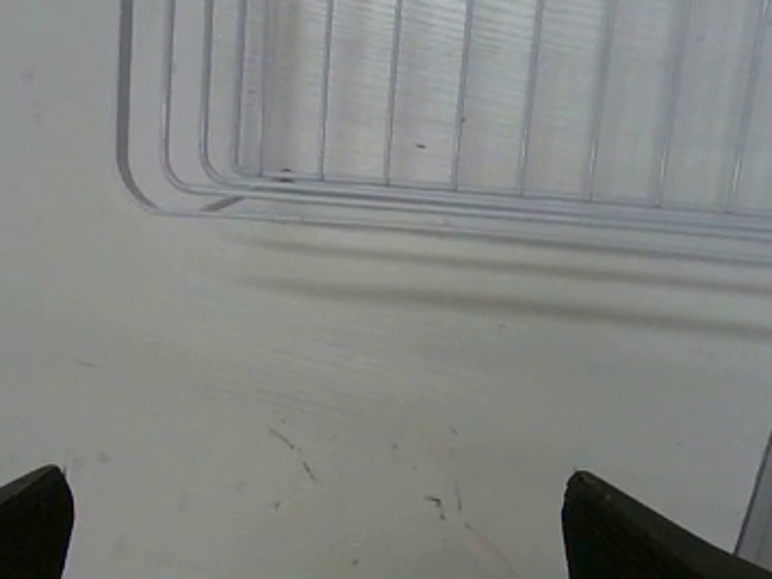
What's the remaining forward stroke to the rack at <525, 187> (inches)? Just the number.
9.7
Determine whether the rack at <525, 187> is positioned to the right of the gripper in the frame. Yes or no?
Yes.
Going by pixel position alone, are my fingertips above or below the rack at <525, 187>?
Below.
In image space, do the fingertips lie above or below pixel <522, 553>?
Above.
